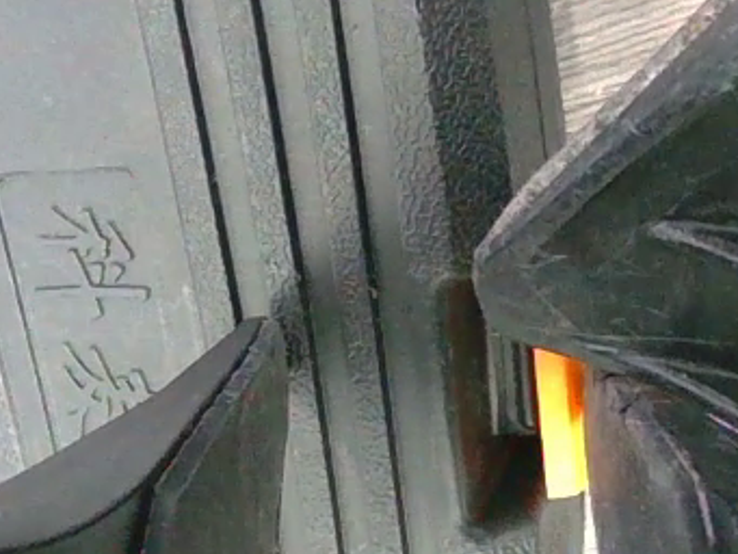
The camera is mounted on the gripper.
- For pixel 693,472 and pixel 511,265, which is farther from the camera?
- Pixel 511,265
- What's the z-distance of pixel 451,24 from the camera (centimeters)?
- Roughly 12.6 cm
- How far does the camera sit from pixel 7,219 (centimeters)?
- Roughly 16.1 cm
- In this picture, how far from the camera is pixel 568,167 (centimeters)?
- Roughly 9.9 cm
